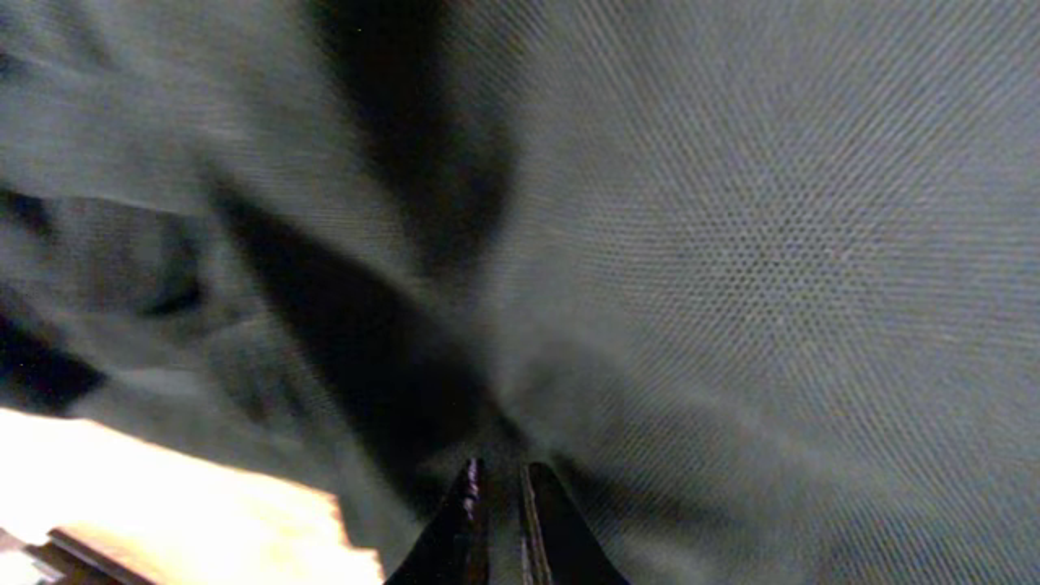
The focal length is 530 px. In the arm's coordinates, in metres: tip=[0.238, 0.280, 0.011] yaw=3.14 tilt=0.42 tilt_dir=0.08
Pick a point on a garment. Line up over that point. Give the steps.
Garment: pixel (634, 233)
Going straight down, the gripper lands at: (543, 433)
Error right in the image: about 0.014 m
Error up in the image: about 0.046 m
Image right, in the arm's axes = (cos(yaw), sin(yaw)) = (cos(3.14), sin(3.14)) = (-1.000, 0.002)
Image up, in the arm's axes = (-sin(yaw), cos(yaw)) = (-0.002, -1.000)
Move = error right * image right + error up * image up = 0.014 * (-1.000, 0.002) + 0.046 * (-0.002, -1.000) = (-0.014, -0.046) m
New position = tip + move = (0.238, 0.280) + (-0.014, -0.046) = (0.224, 0.234) m
Length of the move = sqrt((-0.014)^2 + (-0.046)^2) = 0.048 m
Already lined up (within 0.02 m)? 0.048 >= 0.02, so no
